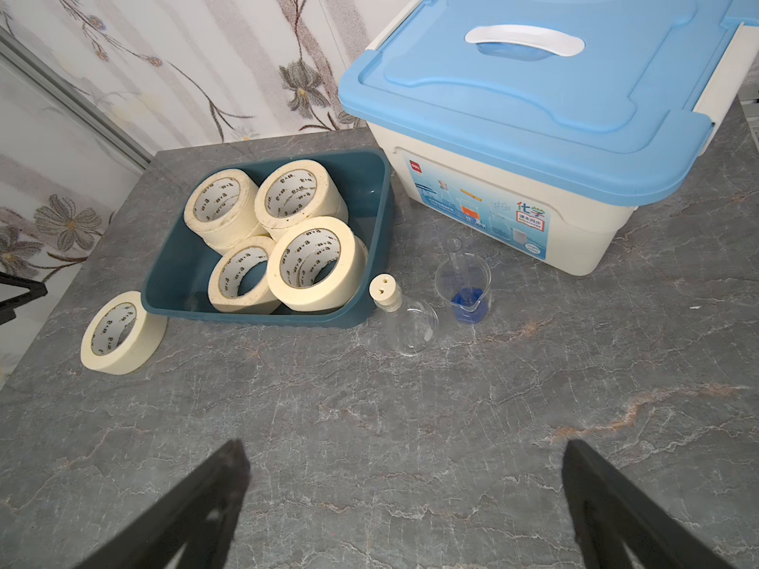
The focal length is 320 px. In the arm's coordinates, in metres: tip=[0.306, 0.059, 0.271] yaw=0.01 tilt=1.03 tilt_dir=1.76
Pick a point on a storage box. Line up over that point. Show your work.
Storage box: pixel (544, 113)
Going straight down, the gripper lands at: (479, 475)
Gap right in the picture ~ 0.092 m
Gap up in the picture ~ 0.230 m
Picture right, in the arm's axes = (cos(yaw), sin(yaw)) = (cos(0.01), sin(0.01)) = (1.000, 0.010)
Picture up, in the arm's axes = (-sin(yaw), cos(yaw)) = (-0.010, 1.000)
Move = gap right * picture right + gap up * picture up = 0.092 * (1.000, 0.010) + 0.230 * (-0.010, 1.000) = (0.090, 0.231) m
Goal = tip + move = (0.306, 0.059) + (0.090, 0.231) = (0.396, 0.290) m
Distance to move = sqrt(0.090**2 + 0.231**2) = 0.248 m
Already lined up (within 0.02 m)? 0.248 >= 0.02, so no
